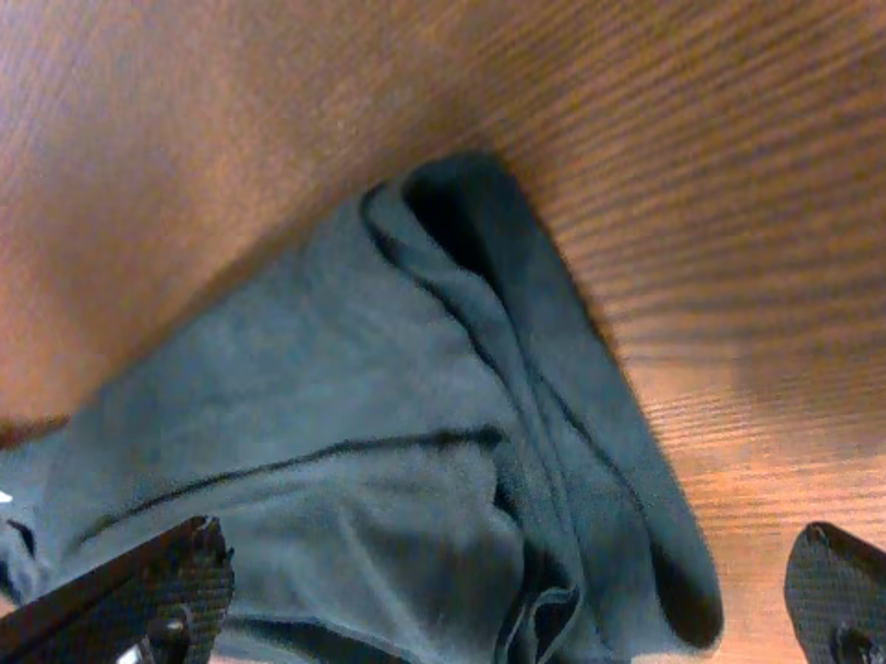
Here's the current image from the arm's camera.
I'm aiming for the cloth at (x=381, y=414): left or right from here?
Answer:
I'd say left.
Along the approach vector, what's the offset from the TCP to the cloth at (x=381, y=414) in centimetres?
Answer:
About 8.5 centimeters along the axis.
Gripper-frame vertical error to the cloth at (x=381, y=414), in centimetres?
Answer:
Shift 2.9 centimeters down.
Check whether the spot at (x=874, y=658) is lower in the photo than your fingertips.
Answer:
Yes.
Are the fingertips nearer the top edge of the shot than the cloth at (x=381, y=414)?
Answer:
No.
